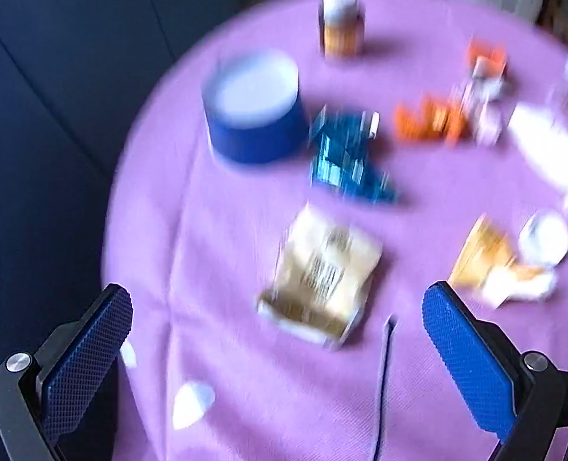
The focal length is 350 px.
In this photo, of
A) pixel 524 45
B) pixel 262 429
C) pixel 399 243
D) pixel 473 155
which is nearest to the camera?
pixel 262 429

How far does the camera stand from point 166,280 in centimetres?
22.8

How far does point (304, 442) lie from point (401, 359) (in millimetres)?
76

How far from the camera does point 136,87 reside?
59.6cm

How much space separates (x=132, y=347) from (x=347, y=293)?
0.142 meters

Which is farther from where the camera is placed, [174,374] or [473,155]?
[473,155]

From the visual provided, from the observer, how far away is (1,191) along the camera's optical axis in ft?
1.007

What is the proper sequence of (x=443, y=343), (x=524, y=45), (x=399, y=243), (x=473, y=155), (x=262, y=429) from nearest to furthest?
1. (x=443, y=343)
2. (x=262, y=429)
3. (x=399, y=243)
4. (x=473, y=155)
5. (x=524, y=45)

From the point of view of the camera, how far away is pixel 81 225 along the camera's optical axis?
478 millimetres

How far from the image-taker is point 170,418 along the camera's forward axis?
0.622 ft

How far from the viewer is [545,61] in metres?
0.290

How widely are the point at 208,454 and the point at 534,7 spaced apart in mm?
1430

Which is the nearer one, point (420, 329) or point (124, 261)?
point (420, 329)

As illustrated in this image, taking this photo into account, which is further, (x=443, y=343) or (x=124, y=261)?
(x=124, y=261)

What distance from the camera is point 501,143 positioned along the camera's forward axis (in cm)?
25.3

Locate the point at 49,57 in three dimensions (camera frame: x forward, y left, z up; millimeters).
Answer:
(346, 310, 219)

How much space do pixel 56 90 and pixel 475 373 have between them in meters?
0.517

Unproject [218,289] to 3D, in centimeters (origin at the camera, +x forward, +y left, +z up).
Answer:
(22.3, 4.2, -3.9)

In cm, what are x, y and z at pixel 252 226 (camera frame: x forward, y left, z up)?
(23.9, 2.1, 0.2)

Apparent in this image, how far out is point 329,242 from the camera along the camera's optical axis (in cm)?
21.0

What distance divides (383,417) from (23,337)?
42.0 centimetres

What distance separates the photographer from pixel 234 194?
250 mm

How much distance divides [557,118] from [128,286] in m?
0.406
